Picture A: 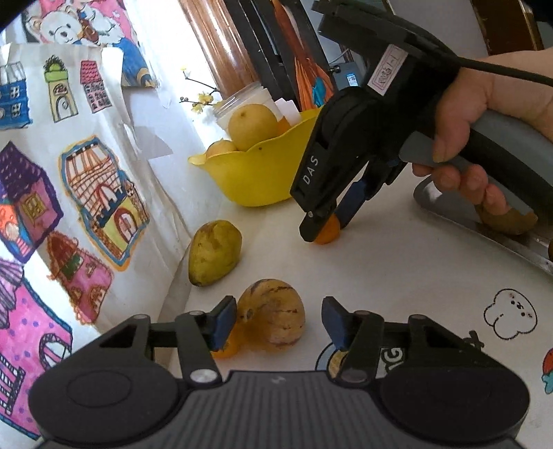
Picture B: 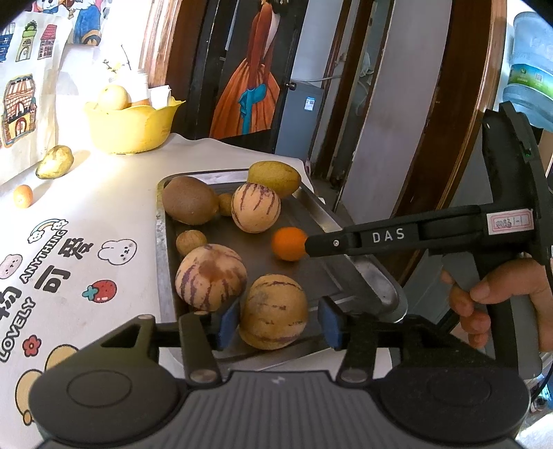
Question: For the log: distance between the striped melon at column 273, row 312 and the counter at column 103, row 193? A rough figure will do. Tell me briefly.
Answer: roughly 30 centimetres

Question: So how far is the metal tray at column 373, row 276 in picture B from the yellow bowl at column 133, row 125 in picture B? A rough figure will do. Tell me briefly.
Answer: About 43 centimetres, straight-line.

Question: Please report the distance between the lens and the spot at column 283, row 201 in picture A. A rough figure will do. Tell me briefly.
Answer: Close to 35 centimetres.

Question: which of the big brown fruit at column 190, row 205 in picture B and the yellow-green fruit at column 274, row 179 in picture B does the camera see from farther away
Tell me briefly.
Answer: The yellow-green fruit.

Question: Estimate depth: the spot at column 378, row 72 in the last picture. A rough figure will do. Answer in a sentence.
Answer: I'd estimate 127 centimetres.

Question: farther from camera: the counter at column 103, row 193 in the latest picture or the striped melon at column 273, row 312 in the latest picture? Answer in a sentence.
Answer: The counter sits farther back.

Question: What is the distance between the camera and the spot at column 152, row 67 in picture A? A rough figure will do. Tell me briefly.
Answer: 30 centimetres, roughly.

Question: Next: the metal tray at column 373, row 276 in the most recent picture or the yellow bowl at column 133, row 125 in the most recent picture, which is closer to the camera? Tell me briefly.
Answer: the metal tray

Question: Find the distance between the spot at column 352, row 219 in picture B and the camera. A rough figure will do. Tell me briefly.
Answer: Approximately 155 centimetres.

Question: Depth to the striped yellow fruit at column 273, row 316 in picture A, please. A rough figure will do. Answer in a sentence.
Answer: It's about 14 centimetres away.

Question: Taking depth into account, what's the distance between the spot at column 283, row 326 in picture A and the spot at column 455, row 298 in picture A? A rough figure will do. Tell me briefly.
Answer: roughly 12 centimetres

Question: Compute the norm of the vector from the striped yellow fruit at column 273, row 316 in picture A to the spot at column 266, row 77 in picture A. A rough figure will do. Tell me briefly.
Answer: Straight line: 64 centimetres.

